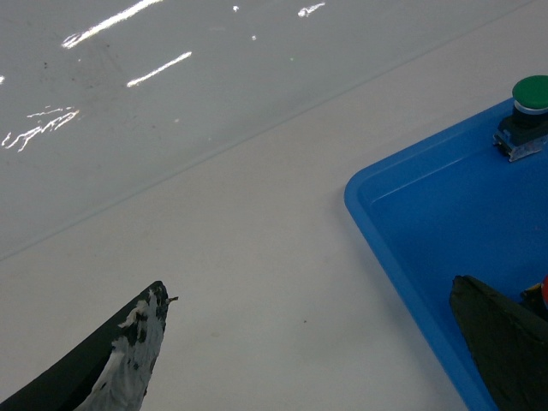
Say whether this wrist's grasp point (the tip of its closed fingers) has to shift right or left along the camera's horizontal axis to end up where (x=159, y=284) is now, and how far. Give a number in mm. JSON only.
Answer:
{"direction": "left", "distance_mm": 44}

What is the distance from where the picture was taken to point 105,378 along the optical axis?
0.071 metres

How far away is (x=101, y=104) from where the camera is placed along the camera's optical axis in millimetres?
443

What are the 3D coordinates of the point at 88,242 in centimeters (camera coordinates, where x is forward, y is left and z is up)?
(47.2, 26.5, -4.0)

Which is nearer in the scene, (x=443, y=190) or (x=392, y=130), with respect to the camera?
(x=443, y=190)

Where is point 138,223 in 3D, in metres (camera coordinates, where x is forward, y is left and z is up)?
(0.463, 0.193, -0.013)

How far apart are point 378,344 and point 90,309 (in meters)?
0.330

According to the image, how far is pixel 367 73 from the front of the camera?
0.492m

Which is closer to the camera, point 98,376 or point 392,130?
point 98,376

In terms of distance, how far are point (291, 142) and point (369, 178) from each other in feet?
0.478

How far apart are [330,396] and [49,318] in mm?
353

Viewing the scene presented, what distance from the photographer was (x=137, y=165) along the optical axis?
0.492 m

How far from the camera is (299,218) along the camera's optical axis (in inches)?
15.16

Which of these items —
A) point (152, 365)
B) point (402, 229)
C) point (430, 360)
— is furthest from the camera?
point (402, 229)

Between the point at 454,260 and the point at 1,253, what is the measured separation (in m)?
0.608

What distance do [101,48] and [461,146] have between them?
425 mm

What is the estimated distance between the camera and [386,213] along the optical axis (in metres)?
0.352

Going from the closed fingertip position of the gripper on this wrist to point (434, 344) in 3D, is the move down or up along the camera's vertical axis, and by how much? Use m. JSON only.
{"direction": "down", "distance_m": 0.073}

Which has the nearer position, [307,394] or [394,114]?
[307,394]

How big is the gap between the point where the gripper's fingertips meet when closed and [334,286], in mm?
238

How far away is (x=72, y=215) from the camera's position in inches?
19.97

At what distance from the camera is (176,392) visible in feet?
1.058

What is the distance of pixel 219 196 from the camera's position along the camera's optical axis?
44.5cm

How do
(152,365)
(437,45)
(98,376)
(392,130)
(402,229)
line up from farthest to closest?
(437,45) > (392,130) > (402,229) > (152,365) > (98,376)

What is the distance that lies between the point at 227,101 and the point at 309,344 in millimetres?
333

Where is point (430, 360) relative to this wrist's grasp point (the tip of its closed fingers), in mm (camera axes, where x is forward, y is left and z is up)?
(172, -109, -94)

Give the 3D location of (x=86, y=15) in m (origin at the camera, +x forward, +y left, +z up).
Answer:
(0.391, 0.223, 0.227)
